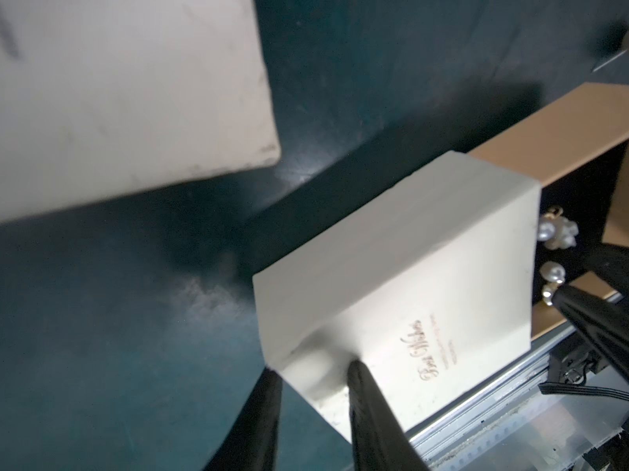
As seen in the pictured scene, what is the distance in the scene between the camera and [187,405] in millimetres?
131

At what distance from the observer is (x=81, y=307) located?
9.4 cm

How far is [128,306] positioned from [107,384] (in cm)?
4.0

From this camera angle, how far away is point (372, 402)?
73 mm

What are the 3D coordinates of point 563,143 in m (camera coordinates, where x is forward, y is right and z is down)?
(0.100, 0.096, -0.034)

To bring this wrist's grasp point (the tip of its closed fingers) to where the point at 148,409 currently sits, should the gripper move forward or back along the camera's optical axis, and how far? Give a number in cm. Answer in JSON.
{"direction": "forward", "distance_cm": 2.8}

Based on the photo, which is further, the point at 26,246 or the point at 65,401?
the point at 65,401

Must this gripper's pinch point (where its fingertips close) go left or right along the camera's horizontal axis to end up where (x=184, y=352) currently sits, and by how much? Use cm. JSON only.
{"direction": "left", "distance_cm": 5.8}

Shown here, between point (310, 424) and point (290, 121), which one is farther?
point (310, 424)

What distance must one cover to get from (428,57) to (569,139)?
64mm

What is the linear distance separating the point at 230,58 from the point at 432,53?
0.069 metres

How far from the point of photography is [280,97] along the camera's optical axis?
0.082 metres

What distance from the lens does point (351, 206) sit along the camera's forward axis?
0.110 m

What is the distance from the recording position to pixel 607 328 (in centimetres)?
11.8

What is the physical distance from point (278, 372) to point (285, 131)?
7.6 cm

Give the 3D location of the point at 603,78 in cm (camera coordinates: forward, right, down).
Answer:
(11.6, 13.1, -6.7)

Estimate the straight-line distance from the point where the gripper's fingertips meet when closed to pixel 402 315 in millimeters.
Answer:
38

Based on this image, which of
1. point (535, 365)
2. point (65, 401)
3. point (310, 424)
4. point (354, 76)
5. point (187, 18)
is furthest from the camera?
point (535, 365)

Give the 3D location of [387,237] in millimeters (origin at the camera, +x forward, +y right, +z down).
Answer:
(101, 28, 1)

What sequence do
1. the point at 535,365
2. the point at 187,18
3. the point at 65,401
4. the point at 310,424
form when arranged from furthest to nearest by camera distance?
the point at 535,365
the point at 310,424
the point at 65,401
the point at 187,18

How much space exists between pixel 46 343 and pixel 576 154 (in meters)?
0.204

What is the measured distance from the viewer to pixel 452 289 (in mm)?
99

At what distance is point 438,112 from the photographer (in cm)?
10.1

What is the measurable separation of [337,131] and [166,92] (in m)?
0.053

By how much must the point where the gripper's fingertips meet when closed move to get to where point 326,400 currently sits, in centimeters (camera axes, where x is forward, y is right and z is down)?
(0.5, 0.4, 1.0)

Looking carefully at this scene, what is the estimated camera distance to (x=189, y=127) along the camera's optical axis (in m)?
0.074

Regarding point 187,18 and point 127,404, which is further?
point 127,404
